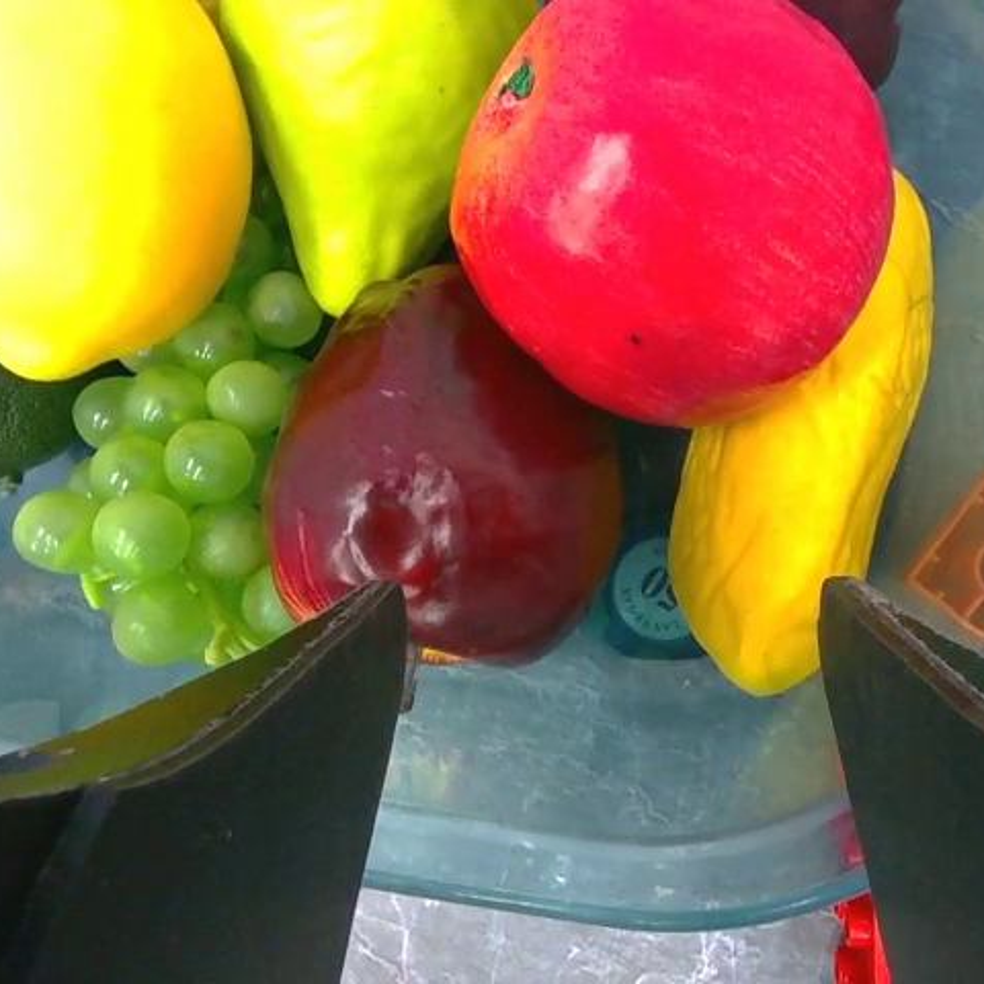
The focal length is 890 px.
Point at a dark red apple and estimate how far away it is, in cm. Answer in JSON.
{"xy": [441, 490], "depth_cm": 16.0}
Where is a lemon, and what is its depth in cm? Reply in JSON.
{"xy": [48, 111], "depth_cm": 15.7}
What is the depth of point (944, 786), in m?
0.09
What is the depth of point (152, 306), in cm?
17.7
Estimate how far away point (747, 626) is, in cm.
17.4
